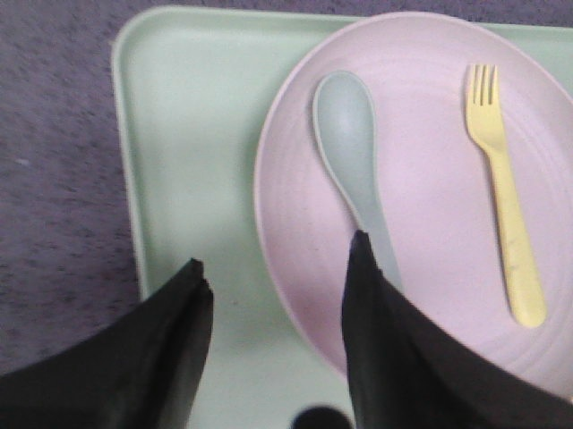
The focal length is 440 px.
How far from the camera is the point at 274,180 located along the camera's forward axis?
216mm

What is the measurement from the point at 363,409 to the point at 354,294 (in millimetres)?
26

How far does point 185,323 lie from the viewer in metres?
0.092

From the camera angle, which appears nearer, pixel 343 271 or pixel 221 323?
pixel 221 323

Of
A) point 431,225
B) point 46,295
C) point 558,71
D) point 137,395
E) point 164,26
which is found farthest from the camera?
point 558,71

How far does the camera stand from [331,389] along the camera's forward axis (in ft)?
0.692

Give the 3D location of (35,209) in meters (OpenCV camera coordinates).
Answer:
(-0.109, 0.006, 0.192)

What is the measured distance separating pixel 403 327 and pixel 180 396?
47 millimetres

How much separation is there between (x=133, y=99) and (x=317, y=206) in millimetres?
102

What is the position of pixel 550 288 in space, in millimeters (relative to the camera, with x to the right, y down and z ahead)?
(155, 55, 261)

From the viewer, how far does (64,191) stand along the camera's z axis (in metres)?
0.197

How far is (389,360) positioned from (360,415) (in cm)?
2.2

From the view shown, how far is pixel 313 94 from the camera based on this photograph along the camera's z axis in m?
0.234

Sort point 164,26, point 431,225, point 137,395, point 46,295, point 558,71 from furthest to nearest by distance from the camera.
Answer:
point 558,71 → point 431,225 → point 164,26 → point 46,295 → point 137,395

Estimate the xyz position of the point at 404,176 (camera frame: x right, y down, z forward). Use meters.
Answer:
(0.066, -0.010, 0.247)

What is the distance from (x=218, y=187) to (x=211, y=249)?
0.100ft

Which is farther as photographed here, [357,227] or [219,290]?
[357,227]

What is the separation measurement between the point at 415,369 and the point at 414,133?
0.200m

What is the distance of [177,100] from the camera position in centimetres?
21.7

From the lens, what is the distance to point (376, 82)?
252mm

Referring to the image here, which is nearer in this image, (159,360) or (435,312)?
(159,360)

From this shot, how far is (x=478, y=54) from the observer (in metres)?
0.263

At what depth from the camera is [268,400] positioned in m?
0.202
